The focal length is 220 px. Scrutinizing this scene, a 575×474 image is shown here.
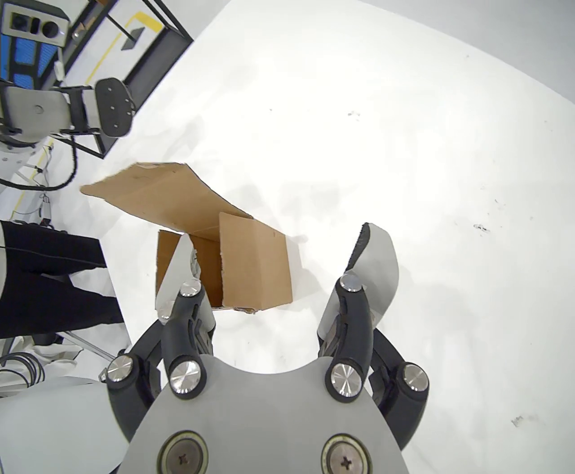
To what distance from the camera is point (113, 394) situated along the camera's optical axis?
0.214 feet

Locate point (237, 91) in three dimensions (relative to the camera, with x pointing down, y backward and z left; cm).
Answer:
(-22.4, -33.8, 6.0)

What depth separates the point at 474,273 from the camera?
17.6 cm

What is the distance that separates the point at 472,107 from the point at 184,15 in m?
2.378

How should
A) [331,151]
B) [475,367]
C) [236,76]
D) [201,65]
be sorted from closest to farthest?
[475,367], [331,151], [236,76], [201,65]

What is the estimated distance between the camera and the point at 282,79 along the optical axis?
0.998ft

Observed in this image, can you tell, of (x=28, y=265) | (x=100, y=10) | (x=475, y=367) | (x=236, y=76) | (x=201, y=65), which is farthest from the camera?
(x=100, y=10)

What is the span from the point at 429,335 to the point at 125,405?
0.221 metres

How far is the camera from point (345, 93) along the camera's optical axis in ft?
0.847

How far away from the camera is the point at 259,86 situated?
320 mm

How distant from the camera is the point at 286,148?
28.1cm

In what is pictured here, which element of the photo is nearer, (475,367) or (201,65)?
(475,367)

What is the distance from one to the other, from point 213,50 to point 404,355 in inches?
21.18

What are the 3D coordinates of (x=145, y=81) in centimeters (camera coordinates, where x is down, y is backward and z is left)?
(-74.9, -104.5, 64.0)

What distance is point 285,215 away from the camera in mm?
265

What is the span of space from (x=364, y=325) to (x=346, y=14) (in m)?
0.399

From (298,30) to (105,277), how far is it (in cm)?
156.5

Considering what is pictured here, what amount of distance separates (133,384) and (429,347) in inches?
8.65

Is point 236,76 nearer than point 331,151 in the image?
No

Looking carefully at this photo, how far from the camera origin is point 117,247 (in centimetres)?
39.4

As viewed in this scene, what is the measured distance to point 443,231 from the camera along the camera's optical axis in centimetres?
19.2

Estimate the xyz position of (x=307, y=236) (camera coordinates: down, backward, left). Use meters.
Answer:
(0.006, -0.249, -0.036)

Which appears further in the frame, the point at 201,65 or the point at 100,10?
the point at 100,10
